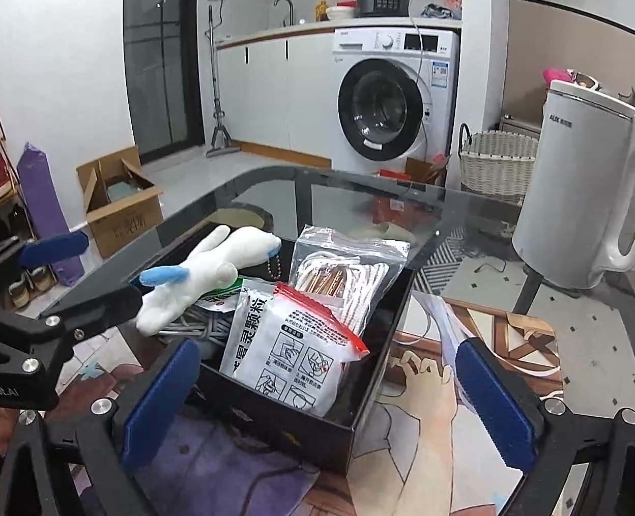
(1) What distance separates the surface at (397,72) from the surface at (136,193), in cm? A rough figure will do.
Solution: about 118 centimetres
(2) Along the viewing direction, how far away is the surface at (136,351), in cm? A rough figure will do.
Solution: about 19 centimetres
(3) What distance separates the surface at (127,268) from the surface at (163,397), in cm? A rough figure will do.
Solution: about 32 centimetres
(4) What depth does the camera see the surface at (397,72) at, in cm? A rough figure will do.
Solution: about 109 centimetres
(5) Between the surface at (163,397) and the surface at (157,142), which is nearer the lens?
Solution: the surface at (163,397)
